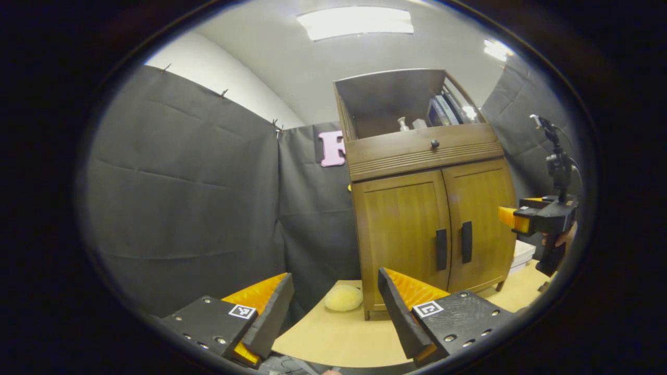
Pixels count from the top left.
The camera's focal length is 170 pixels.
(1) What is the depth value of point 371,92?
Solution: I'd say 76 centimetres.
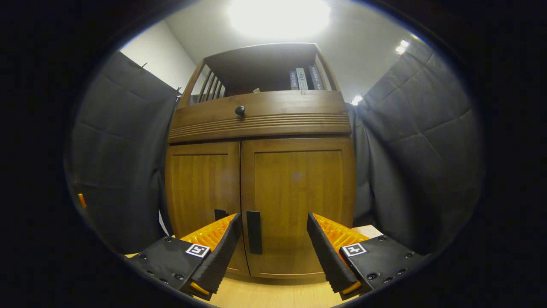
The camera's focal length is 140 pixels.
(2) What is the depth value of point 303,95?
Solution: I'd say 35 centimetres.
